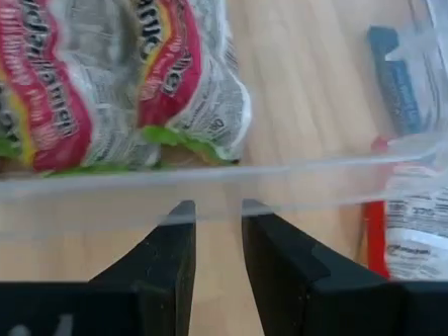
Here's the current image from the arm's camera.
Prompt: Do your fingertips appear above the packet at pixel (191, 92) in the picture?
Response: no

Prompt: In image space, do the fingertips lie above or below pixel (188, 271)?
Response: above

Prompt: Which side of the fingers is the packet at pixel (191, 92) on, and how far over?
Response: left: 1 cm

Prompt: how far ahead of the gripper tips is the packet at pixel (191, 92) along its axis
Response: roughly 6 cm

